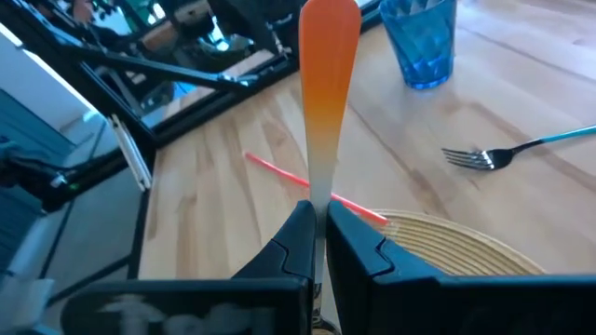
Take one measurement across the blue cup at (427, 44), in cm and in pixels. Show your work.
Real size: about 7.2 cm
Edge pixels: (392, 44), (453, 44)
Size in the image = 453 - 392 = 61 px
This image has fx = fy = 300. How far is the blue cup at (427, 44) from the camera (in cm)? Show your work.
Distance from the camera = focal length * real size / size in the image = 300 * 7.2 / 61 = 35.4 cm
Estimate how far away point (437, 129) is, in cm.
36.2
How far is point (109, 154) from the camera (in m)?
0.660
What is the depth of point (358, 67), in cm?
51.9
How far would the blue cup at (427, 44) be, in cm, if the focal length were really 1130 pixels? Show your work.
Distance from the camera = focal length * real size / size in the image = 1130 * 7.2 / 61 = 133.4 cm
